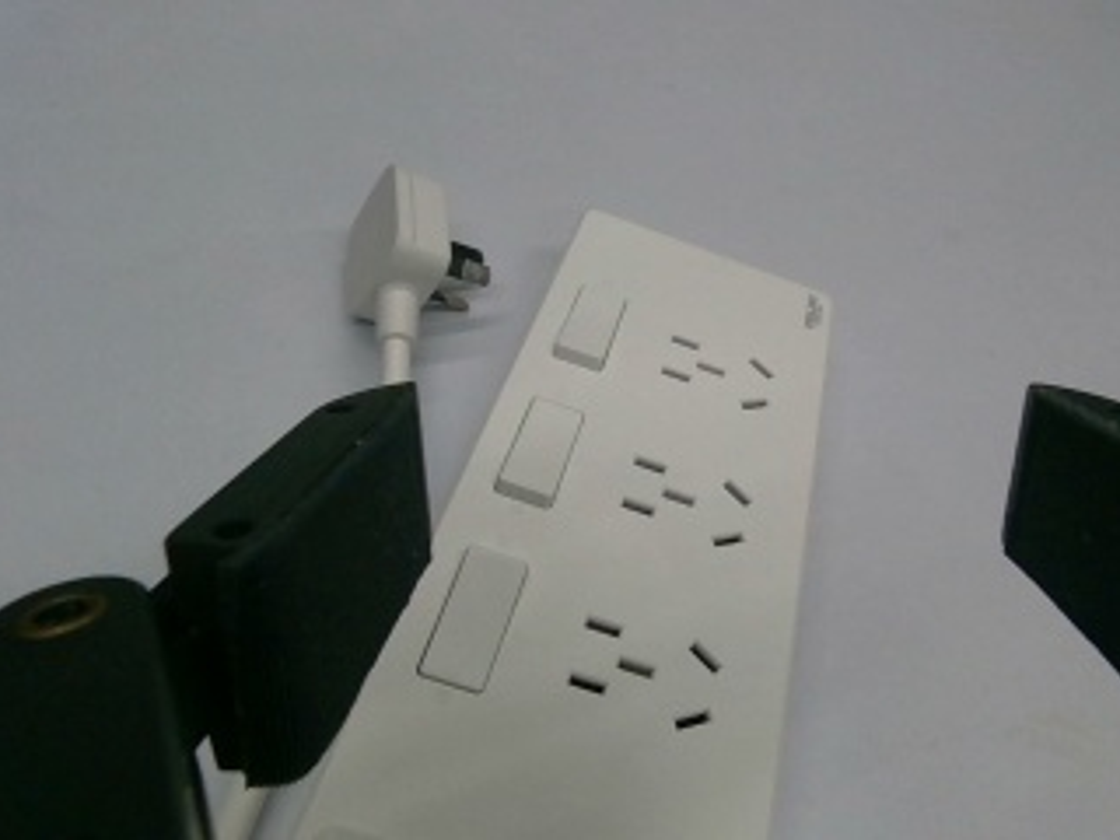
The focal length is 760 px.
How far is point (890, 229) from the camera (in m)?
0.321
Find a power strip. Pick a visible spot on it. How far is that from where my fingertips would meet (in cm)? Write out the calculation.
Where the fingertips would meet: at (736, 434), depth ~ 11.2 cm
Power strip: at (572, 705), depth ~ 15.4 cm
Forward = object depth - fingertip depth = 15.4 - 11.2 = 4.2 cm
Right of the fingertips ~ -2.9 cm
Down from the fingertips ~ 5.6 cm
Total distance = sqrt(forward**2 + right**2 + down**2) = sqrt(4.2**2 + (-2.9)**2 + 5.6**2) = 7.6 cm
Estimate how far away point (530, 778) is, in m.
0.144
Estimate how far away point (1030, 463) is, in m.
0.098
